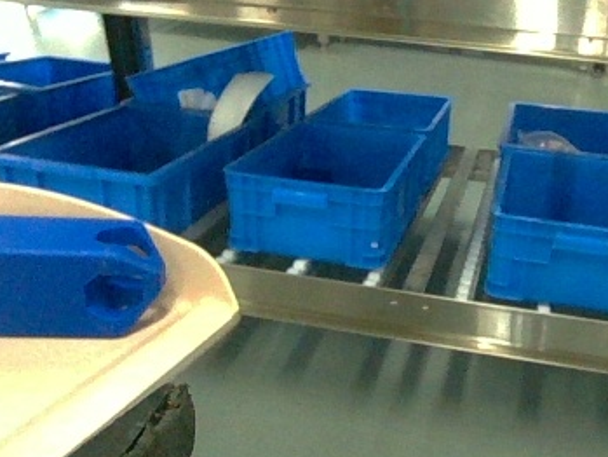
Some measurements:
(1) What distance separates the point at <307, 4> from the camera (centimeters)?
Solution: 103.0 centimeters
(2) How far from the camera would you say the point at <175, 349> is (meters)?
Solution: 0.344 meters
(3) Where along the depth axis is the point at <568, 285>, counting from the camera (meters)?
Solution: 1.187 meters
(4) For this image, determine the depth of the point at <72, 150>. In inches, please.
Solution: 65.6 inches
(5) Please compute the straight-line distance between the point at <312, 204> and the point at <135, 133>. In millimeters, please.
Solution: 728 millimeters
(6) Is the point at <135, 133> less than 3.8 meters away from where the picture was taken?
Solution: yep
